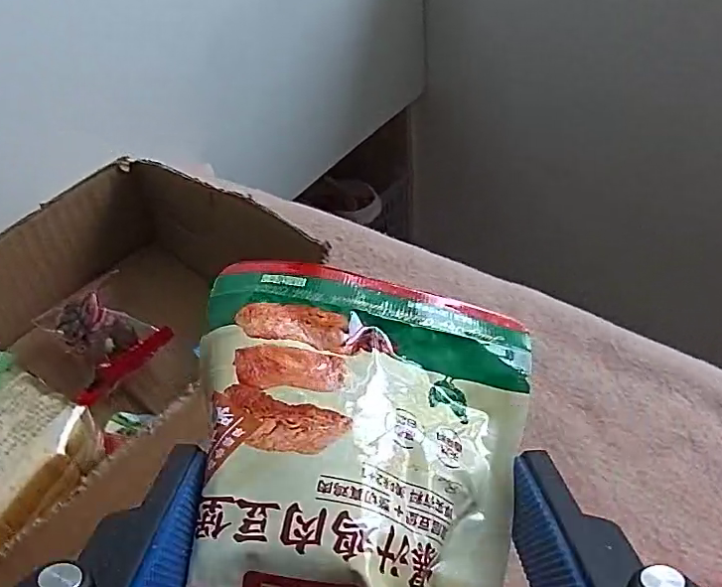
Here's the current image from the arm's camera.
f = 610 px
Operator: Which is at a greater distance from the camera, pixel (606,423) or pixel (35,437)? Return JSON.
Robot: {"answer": "pixel (606,423)"}
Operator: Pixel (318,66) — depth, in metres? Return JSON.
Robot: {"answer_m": 0.575}
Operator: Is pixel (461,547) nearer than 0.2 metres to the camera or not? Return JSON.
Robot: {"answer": true}
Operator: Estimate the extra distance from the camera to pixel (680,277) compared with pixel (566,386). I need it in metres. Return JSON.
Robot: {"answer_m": 0.441}
